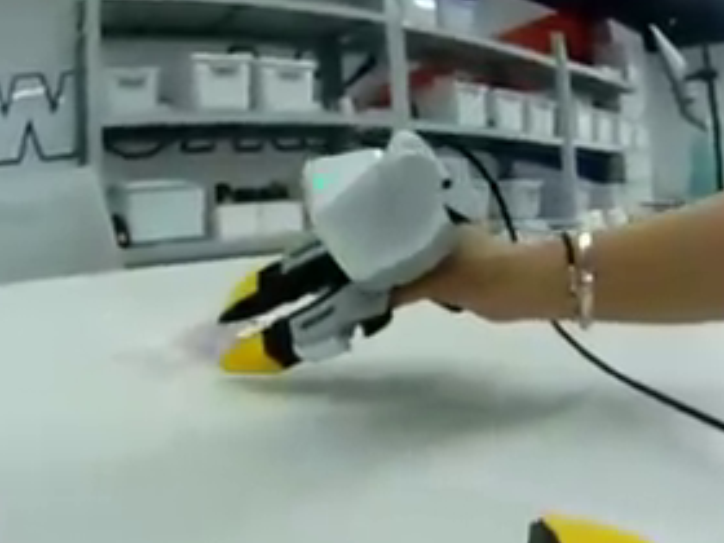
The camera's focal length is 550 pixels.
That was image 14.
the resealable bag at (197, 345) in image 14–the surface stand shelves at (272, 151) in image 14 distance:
290 centimetres
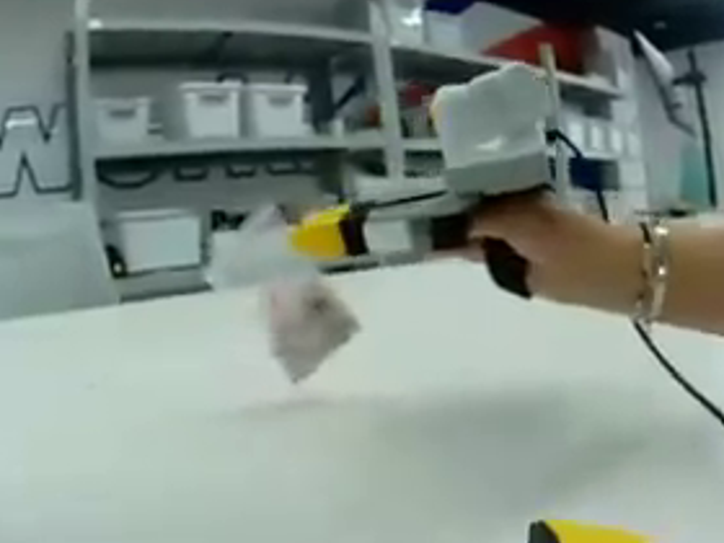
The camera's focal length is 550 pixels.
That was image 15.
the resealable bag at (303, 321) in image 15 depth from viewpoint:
39 centimetres
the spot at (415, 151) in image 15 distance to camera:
331 centimetres
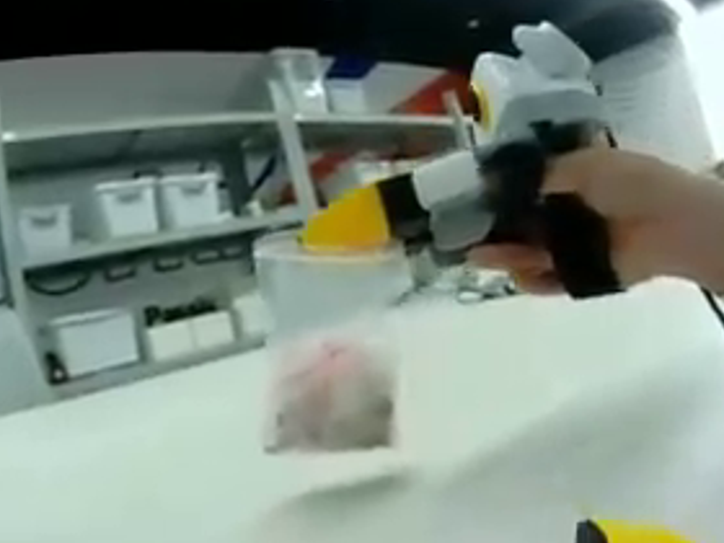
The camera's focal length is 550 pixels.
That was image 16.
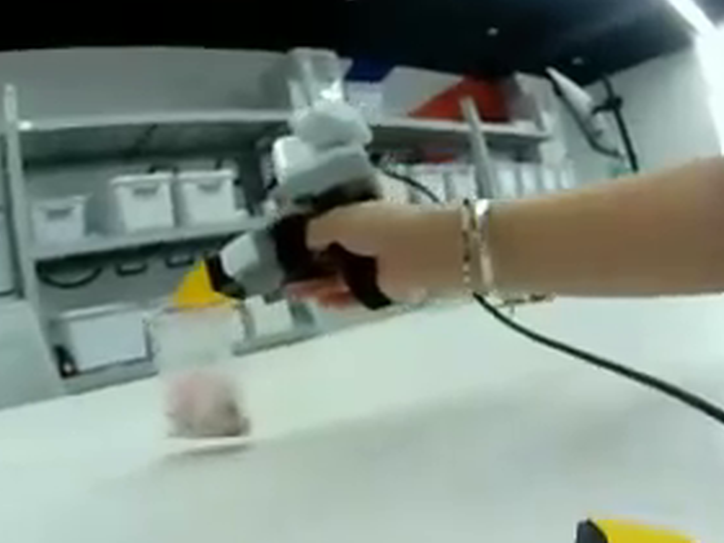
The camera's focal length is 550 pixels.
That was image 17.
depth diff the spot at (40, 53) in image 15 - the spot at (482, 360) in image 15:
196 centimetres
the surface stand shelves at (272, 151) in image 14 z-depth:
321 centimetres
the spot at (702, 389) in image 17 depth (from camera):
36 centimetres
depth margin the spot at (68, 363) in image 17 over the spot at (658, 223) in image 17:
181 centimetres
